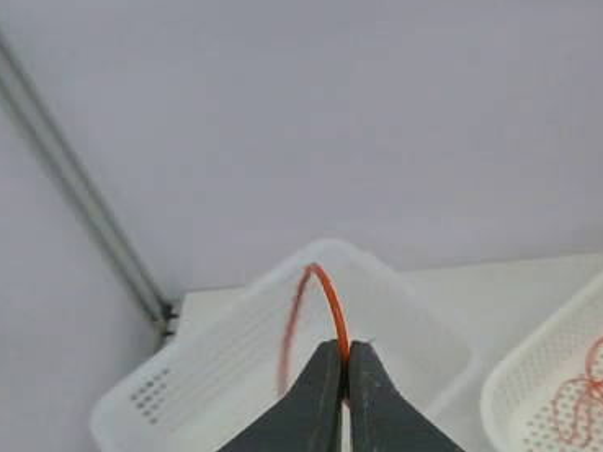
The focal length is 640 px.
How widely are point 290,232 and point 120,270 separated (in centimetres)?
22.8

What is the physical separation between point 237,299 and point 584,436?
15.80 inches

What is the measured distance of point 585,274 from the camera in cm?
76.8

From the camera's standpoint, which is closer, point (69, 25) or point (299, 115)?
point (69, 25)

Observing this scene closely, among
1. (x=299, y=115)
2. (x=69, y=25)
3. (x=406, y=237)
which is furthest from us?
(x=406, y=237)

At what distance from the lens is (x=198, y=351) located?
718 millimetres

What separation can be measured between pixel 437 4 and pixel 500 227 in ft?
0.995

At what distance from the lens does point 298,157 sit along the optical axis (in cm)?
71.8

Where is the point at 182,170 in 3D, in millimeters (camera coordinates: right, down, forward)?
(-133, -61, 744)

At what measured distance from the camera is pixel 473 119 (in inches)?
26.28

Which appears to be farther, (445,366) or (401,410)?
(445,366)

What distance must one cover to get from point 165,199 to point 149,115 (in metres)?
0.121

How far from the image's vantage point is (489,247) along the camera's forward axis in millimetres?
801

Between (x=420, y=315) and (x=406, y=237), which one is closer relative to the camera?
(x=420, y=315)

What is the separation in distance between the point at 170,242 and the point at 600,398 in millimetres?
543

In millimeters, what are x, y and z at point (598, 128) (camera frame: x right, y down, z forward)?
(314, -104, 663)

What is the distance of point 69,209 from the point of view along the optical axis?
75.6 centimetres

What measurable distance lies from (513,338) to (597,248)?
0.575 feet

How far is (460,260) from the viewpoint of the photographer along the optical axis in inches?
32.28

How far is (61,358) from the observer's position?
2.298ft

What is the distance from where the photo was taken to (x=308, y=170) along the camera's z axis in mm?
731

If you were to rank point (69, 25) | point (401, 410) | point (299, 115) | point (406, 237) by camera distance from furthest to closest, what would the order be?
1. point (406, 237)
2. point (299, 115)
3. point (69, 25)
4. point (401, 410)

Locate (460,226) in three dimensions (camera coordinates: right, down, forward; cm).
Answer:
(19.4, 0.0, 77.6)
